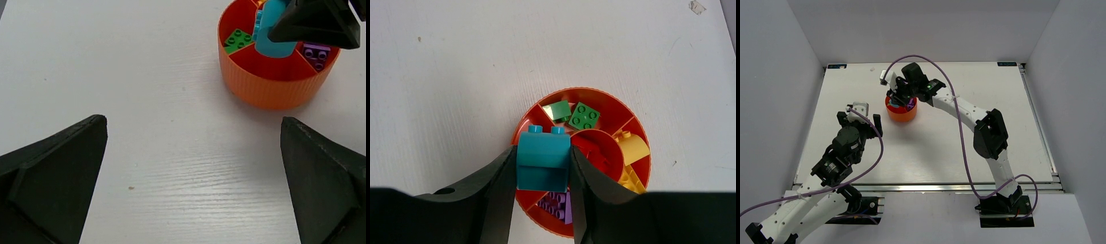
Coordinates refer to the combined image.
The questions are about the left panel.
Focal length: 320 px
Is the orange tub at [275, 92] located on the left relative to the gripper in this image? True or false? false
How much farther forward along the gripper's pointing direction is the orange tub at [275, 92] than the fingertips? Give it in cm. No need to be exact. Roughly 15 centimeters ahead of the tips.
